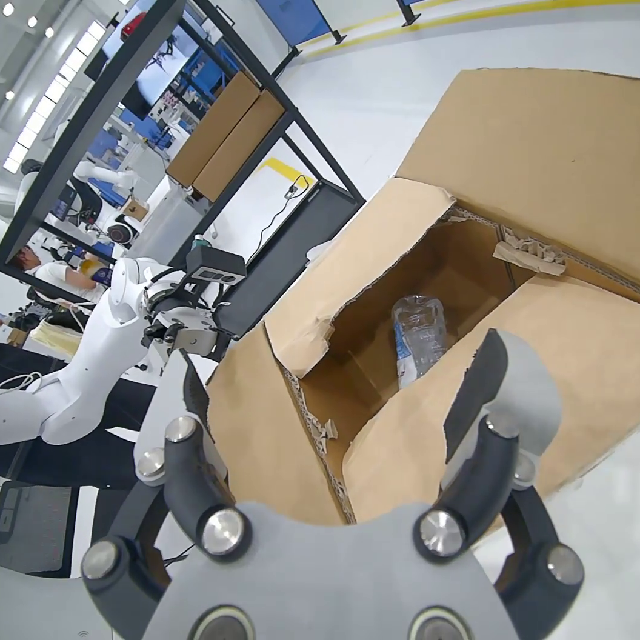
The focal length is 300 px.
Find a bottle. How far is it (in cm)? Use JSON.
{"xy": [419, 316], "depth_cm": 37.1}
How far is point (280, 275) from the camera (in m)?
1.028
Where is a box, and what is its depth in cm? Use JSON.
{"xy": [562, 212], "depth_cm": 18.7}
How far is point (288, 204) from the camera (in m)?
1.987
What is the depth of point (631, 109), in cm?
16.8
